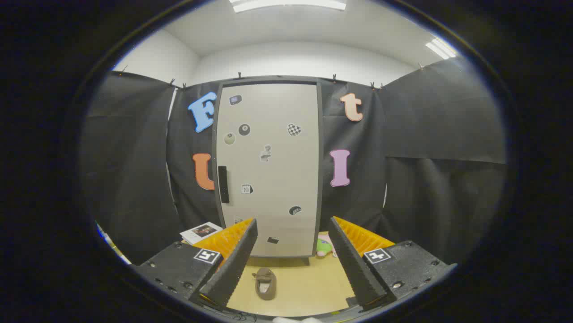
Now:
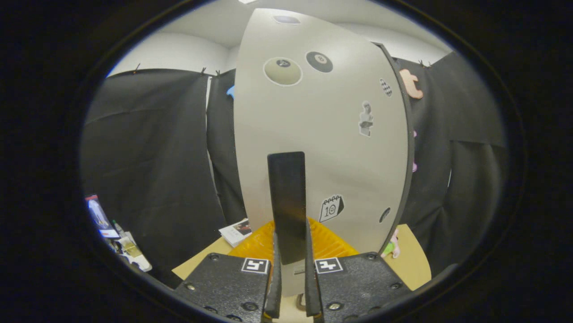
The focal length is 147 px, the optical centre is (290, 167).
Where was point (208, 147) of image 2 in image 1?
[171, 158]
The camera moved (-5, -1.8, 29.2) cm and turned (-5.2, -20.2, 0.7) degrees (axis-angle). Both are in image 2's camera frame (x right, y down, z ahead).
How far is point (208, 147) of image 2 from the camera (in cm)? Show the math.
Match in image 1: (171, 158)
Lens distortion: too large to triangulate
Depth ≈ 83.8 cm
